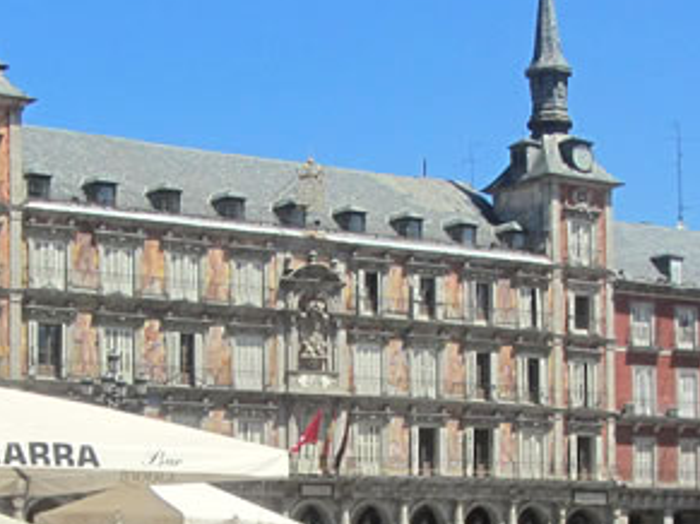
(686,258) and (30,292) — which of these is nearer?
(30,292)

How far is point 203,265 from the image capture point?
6331 centimetres

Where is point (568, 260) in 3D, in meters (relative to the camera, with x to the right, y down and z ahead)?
(7.60, -0.04, 70.11)

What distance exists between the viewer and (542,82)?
73513 mm

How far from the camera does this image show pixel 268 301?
64.3m

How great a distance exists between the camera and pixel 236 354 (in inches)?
2506

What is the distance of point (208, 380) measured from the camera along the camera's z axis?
6297cm

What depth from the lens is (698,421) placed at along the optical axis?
7231 centimetres

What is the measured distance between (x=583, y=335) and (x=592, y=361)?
1041mm

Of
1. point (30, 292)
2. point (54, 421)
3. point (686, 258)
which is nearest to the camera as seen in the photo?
point (54, 421)

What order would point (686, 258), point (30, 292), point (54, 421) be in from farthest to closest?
1. point (686, 258)
2. point (30, 292)
3. point (54, 421)

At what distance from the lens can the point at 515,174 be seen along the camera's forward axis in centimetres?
7199

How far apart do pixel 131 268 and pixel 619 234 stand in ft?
68.7

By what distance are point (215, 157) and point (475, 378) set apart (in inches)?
448

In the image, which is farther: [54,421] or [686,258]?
[686,258]

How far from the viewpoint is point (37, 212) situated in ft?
197

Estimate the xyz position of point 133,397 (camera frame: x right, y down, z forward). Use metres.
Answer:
(-5.16, 3.25, 49.05)

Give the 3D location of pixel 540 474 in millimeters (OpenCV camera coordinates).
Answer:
(6450, 7247, 68611)

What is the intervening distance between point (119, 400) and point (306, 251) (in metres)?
20.3

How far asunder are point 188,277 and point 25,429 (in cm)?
5059

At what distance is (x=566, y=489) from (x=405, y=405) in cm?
679

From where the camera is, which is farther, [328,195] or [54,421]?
[328,195]

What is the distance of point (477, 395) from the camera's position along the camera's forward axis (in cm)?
6814
